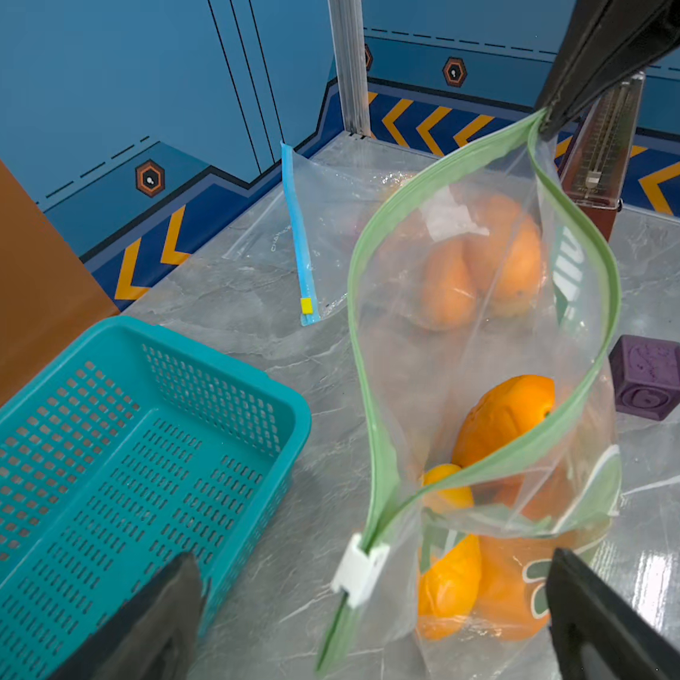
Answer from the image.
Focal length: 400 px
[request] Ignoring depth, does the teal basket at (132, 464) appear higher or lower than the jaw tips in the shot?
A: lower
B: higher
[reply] B
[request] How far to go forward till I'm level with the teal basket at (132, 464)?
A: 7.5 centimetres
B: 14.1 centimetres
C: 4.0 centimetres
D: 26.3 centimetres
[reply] D
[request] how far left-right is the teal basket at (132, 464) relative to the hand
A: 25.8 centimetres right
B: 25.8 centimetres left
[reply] B
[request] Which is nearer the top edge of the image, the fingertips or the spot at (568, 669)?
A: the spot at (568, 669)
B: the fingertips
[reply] B
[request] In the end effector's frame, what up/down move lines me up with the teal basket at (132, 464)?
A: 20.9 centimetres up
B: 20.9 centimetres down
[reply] B
